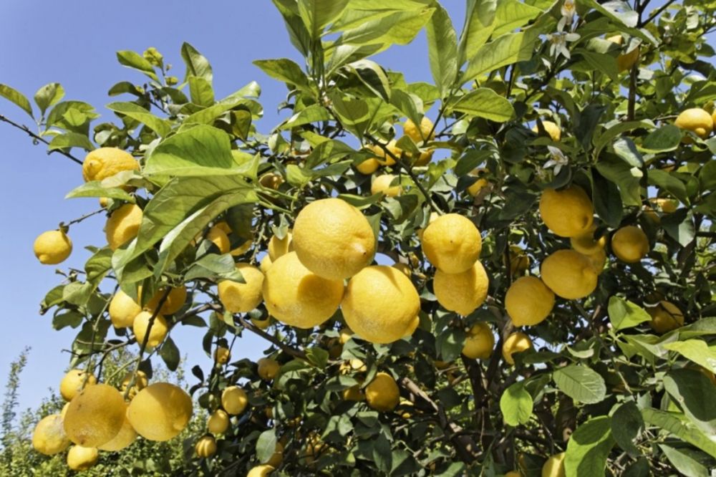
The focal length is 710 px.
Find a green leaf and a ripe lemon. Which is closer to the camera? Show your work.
Green leaf: pixel (581, 383), depth ≈ 81.4 cm
Ripe lemon: pixel (333, 238), depth ≈ 65.0 cm
Comparison: 65.0 < 81.4
Closer to the camera: ripe lemon
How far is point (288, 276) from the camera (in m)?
0.713
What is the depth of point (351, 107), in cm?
71.4
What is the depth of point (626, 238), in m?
0.999
